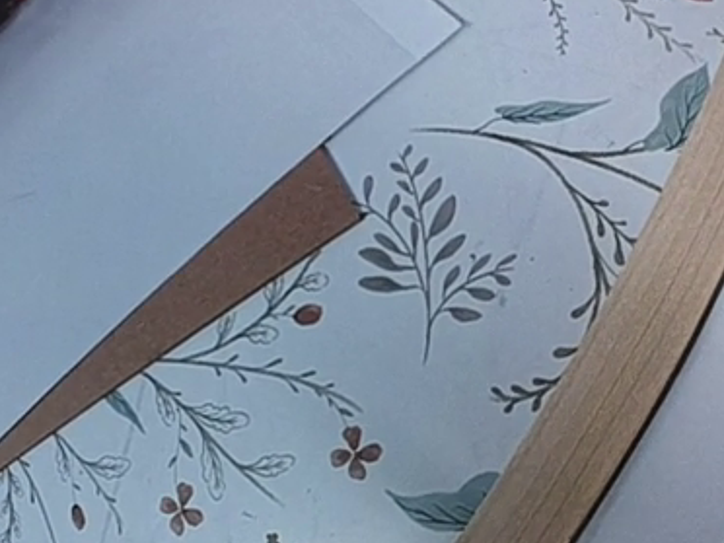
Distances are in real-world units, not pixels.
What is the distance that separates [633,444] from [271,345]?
0.097 meters

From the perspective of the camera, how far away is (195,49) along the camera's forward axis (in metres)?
0.220

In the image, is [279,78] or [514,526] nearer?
[514,526]

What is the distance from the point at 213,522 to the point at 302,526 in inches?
1.06

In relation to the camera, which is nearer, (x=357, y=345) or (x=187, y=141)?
(x=357, y=345)

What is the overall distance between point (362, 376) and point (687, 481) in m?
0.081

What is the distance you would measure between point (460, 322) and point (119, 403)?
10.5 centimetres

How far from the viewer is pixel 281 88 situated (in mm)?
199

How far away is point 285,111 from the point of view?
19.6 centimetres

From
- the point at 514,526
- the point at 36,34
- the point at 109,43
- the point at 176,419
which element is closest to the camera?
the point at 514,526

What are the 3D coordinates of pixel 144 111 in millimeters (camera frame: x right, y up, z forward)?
(-75, 57, 221)

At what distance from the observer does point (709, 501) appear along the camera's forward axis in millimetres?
107

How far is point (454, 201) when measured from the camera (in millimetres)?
166

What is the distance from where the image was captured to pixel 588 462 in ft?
0.369

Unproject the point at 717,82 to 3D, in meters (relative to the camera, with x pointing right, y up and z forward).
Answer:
(0.076, 0.042, 0.126)

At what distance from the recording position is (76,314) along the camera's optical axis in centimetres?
20.6

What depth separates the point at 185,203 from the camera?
0.200 metres

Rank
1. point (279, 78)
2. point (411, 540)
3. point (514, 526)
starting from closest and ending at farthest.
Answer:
point (514, 526) < point (411, 540) < point (279, 78)

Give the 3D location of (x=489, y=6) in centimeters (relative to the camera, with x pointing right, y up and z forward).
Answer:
(3.7, 7.6, 18.0)

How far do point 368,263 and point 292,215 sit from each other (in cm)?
2.8

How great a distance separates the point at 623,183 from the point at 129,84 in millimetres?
174

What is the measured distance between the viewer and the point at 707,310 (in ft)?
0.375

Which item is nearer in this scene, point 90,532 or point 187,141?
point 90,532
